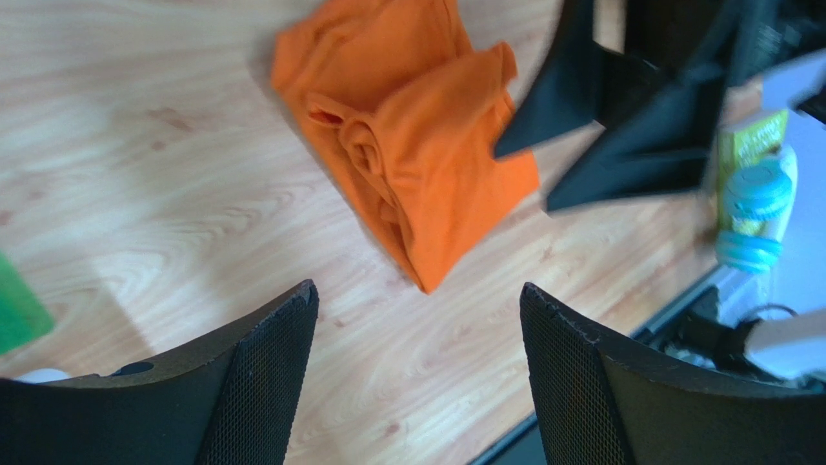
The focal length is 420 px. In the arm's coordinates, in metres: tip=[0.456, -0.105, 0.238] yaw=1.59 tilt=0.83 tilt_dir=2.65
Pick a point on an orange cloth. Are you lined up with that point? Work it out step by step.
Orange cloth: pixel (400, 104)
Where the gripper would land if it went straight down: (290, 217)
Error right in the picture ≈ 0.071 m
Error up in the picture ≈ 0.088 m
Picture right, in the arm's axes = (cos(yaw), sin(yaw)) = (cos(1.59), sin(1.59)) = (-0.019, 1.000)
Picture up, in the arm's axes = (-sin(yaw), cos(yaw)) = (-1.000, -0.019)
Move = error right * picture right + error up * picture up = 0.071 * (-0.019, 1.000) + 0.088 * (-1.000, -0.019) = (-0.089, 0.069) m
Goal = tip + move = (0.456, -0.105) + (-0.089, 0.069) = (0.367, -0.036) m
Distance to move = sqrt((-0.089)^2 + 0.069^2) = 0.113 m
Lined up (within 0.02 m)? 0.113 >= 0.02, so no
